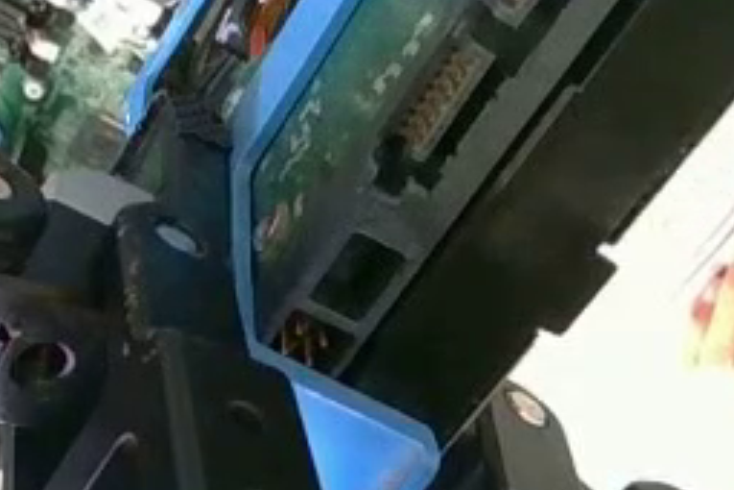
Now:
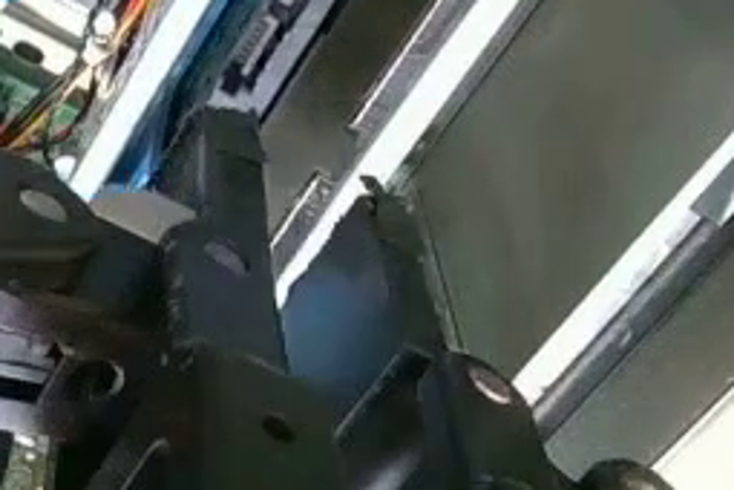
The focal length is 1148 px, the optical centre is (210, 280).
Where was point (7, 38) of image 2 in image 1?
out of view
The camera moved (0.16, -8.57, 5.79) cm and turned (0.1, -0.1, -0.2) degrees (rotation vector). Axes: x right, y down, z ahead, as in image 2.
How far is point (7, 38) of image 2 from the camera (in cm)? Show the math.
Same point in image 1: out of view, so can't triangulate
Depth by eye ≈ 32.7 cm
